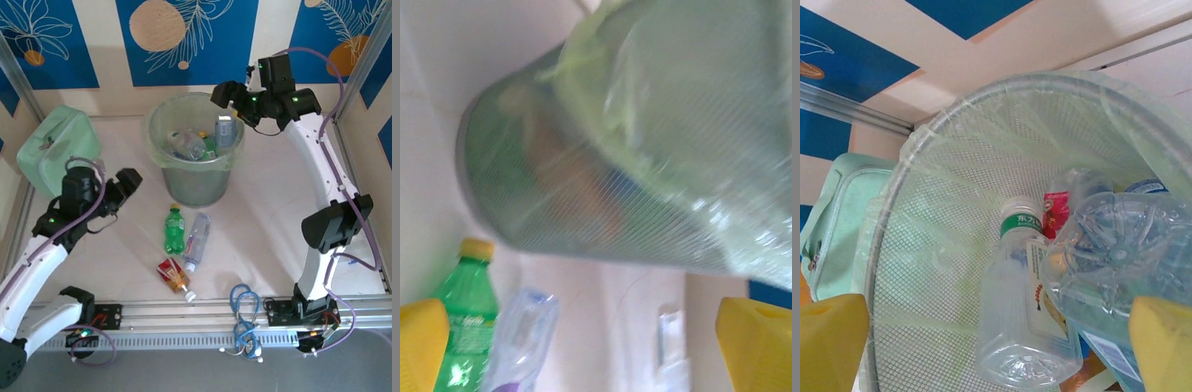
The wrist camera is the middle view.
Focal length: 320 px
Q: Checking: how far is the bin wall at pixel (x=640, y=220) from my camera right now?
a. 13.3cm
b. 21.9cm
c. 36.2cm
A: b
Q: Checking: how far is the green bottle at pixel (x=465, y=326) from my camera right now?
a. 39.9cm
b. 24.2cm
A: b
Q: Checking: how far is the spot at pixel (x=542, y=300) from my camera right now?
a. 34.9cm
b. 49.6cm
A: a
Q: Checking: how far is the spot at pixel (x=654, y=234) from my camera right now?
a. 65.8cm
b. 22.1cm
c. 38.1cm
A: b
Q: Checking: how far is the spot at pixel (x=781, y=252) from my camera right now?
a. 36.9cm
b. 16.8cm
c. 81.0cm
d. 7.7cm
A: b
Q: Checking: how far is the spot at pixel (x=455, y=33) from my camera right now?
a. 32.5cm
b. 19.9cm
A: a
